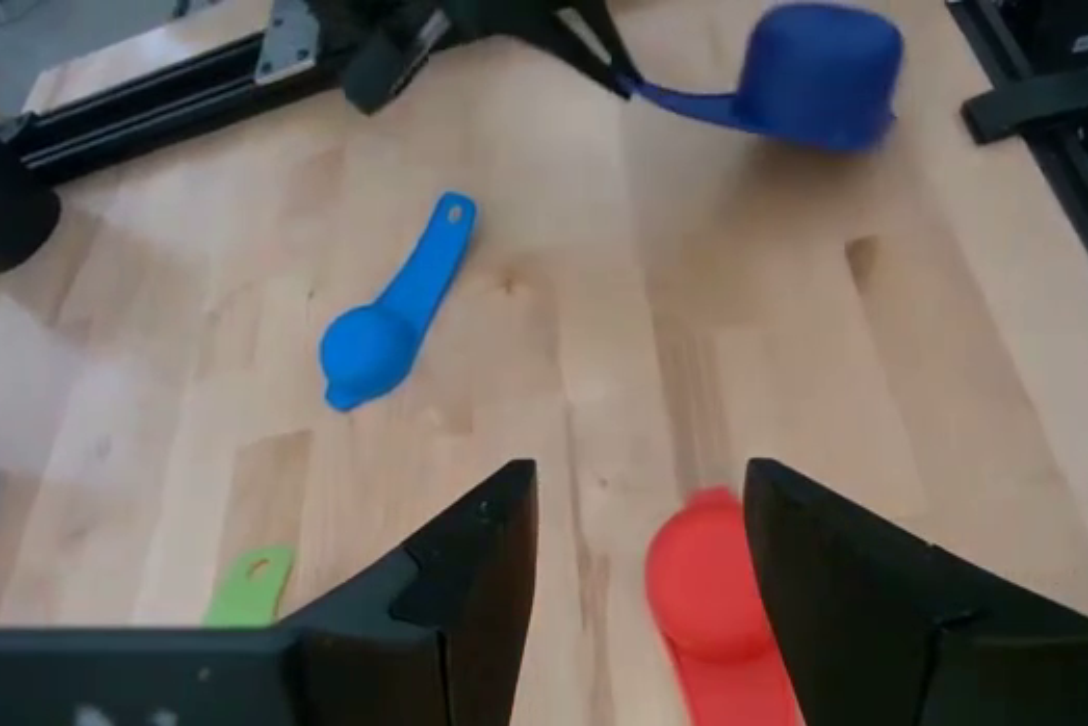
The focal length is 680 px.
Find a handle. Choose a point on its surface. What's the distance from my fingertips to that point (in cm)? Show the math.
Where the fingertips would meet: at (646, 498), depth ≈ 11.0 cm
Handle: at (419, 288), depth ≈ 36.6 cm
Forward = object depth − fingertip depth = 36.6 − 11.0 = 25.6 cm
Right of the fingertips ≈ -9.9 cm
Down from the fingertips ≈ -6.9 cm
Straight-line distance = √(forward² + right² + down²) = √(25.6² + (-9.9)² + (-6.9)²) = 28.3 cm
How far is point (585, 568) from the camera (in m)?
0.278
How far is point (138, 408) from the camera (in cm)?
40.3
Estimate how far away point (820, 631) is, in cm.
7.9
